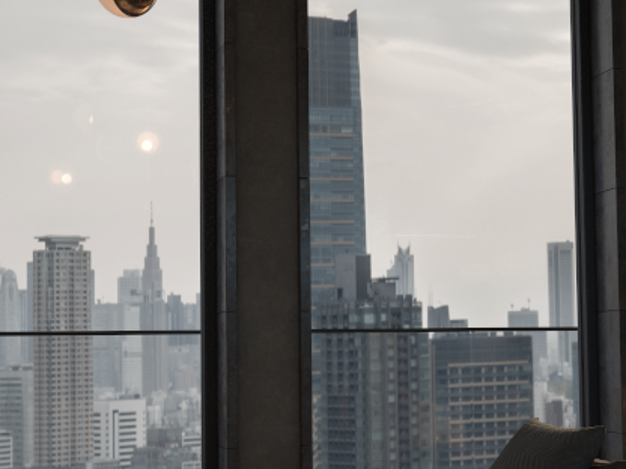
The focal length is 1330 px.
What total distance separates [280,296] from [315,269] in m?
0.38

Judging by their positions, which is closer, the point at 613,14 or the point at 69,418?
the point at 69,418

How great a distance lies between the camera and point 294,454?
19.5 ft

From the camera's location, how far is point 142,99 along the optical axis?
6.24 m

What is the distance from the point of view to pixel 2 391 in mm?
5977

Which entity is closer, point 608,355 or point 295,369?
point 295,369

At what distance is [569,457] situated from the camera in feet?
11.6

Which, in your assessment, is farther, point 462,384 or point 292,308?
point 462,384

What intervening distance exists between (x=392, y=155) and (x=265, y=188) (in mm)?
753

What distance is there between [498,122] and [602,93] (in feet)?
1.78

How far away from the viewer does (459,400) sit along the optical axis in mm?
6433

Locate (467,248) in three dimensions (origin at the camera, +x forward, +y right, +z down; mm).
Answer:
(6517, 761, 70)

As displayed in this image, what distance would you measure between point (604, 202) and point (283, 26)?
1.80 metres

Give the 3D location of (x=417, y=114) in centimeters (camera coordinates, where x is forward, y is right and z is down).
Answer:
(653, 52, -59)

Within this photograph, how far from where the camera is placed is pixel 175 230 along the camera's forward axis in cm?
621

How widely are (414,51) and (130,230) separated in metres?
1.63

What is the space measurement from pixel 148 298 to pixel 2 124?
993 mm

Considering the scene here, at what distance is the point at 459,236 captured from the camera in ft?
21.4

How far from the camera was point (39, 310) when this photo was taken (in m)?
6.05

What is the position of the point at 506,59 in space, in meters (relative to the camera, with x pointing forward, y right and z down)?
(6.66, 0.97, -0.88)

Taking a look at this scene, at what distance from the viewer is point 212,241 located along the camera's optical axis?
6203 millimetres
